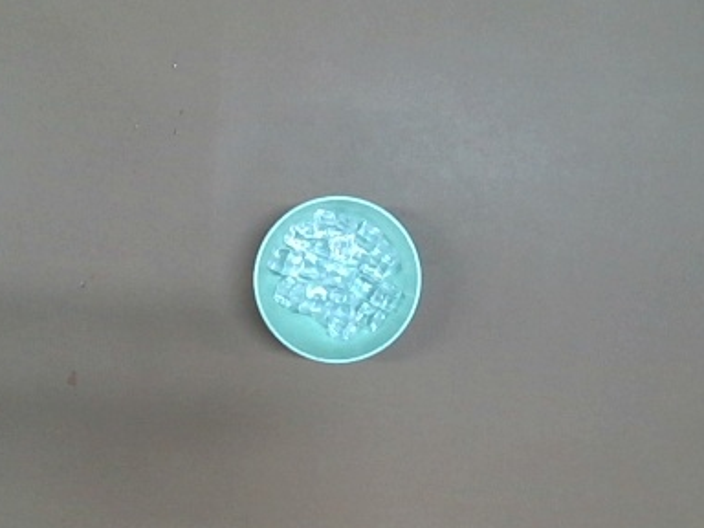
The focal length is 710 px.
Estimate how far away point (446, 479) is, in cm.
65.7
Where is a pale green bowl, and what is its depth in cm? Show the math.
Location: (296, 329)
Edges: (253, 279), (420, 279)
Size in the image = 420 - 253 = 167 px
Actual size ≈ 13.5 cm
Depth = focal length · actual size / size in the image = 710 · 13.5 / 167 = 57.4 cm
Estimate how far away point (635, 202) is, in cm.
61.3
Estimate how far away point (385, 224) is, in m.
0.57
